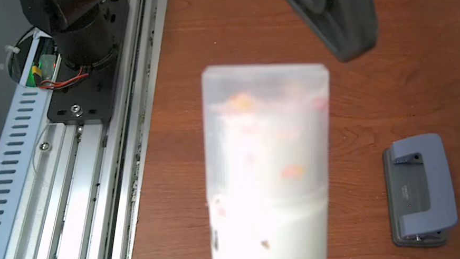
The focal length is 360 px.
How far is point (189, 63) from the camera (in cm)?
45.8
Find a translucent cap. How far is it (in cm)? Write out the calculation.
Position in the image: (263, 103)
Endpoints: (204, 133), (327, 132)
Size in the image = √((327 − 204)² + (133 − 132)²) = 123 px
Physical size ≈ 2.2 cm
Depth = focal length × physical size / size in the image = 360 × 2.2 / 123 = 6.4 cm
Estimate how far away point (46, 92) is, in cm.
43.6
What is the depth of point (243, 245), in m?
0.063
